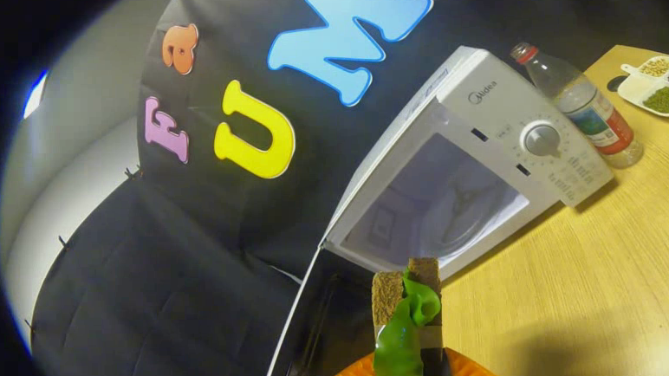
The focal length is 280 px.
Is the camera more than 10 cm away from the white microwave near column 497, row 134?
yep
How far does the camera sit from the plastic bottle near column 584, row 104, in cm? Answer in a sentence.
The distance between the lens and the plastic bottle near column 584, row 104 is 20.7 cm.
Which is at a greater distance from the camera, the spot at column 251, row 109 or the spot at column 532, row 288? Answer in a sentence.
Between the spot at column 251, row 109 and the spot at column 532, row 288, the more distant from the lens is the spot at column 251, row 109.
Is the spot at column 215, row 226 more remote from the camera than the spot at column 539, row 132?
yep
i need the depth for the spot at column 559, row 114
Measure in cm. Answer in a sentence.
The camera depth at the spot at column 559, row 114 is 21.0 cm.
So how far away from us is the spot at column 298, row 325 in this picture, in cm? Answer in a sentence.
The distance between the lens and the spot at column 298, row 325 is 33.0 cm.
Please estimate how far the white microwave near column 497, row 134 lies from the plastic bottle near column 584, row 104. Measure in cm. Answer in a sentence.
The straight-line distance between the white microwave near column 497, row 134 and the plastic bottle near column 584, row 104 is 11.7 cm.
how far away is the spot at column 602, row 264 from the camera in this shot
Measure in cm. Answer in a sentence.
The spot at column 602, row 264 lies at roughly 18.8 cm from the camera.
